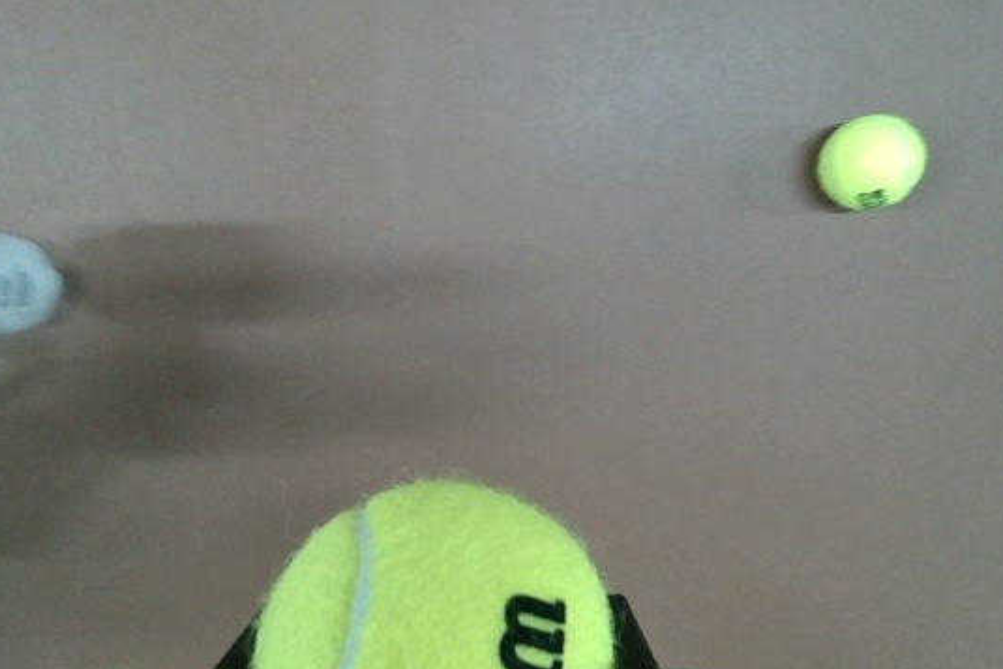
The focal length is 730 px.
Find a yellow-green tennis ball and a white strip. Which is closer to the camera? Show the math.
Yellow-green tennis ball: pixel (874, 158), depth ≈ 50.0 cm
White strip: pixel (349, 654), depth ≈ 10.9 cm
Depths: 10.9 < 50.0
Answer: white strip
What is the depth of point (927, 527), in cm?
62.5
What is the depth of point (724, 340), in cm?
58.9
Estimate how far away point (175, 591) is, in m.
0.668
